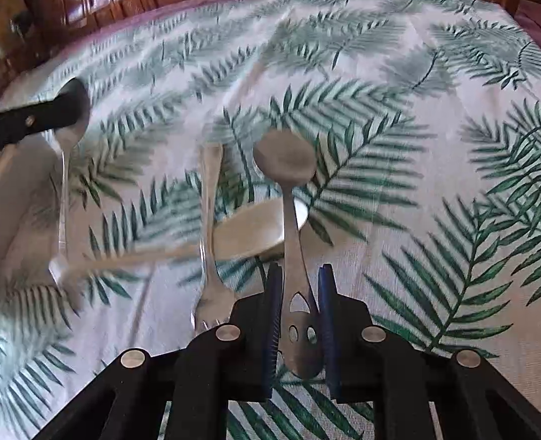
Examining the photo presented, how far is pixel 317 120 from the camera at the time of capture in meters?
0.222

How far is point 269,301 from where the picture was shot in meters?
0.100

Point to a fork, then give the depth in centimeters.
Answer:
[209, 221], 19.0 centimeters

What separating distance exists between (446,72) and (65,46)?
1.950m

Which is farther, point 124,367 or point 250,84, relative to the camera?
point 250,84

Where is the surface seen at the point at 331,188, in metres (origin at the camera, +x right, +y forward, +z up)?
(0.037, 0.184, 0.019)

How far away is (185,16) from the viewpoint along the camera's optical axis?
482mm

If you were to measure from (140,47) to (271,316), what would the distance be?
0.525 m

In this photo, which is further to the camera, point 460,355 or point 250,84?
point 250,84

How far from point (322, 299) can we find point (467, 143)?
6.44 inches

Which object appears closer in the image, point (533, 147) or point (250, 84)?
point (533, 147)

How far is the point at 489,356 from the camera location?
0.354 feet

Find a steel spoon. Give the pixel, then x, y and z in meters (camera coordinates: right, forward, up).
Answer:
[285, 166], at (0.008, 0.161, 0.028)

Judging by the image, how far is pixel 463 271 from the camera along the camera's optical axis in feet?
0.442

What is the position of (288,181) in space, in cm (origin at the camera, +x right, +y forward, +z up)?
(0.9, 16.0, 2.0)

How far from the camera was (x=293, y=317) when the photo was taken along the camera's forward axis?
0.114m

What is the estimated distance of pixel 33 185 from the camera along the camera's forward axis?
261 mm

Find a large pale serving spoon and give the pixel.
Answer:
[251,234]

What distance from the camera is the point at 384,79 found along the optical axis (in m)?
0.235

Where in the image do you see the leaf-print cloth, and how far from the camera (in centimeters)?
(452, 161), 17.3 centimeters
